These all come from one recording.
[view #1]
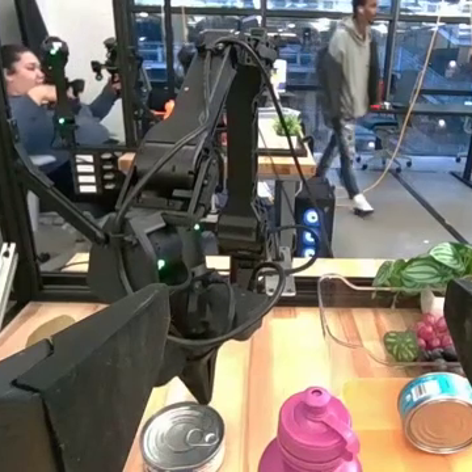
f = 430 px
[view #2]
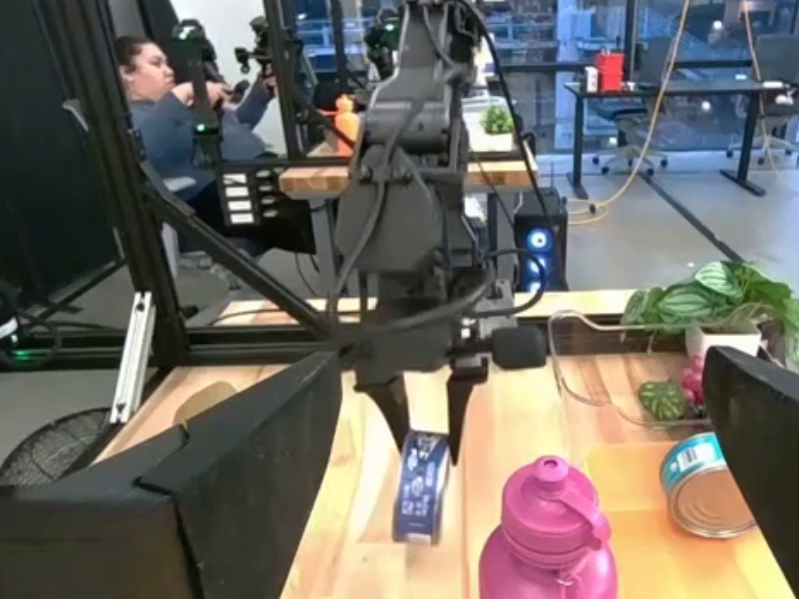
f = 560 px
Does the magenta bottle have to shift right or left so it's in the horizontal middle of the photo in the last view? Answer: Left.
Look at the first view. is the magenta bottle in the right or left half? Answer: Right.
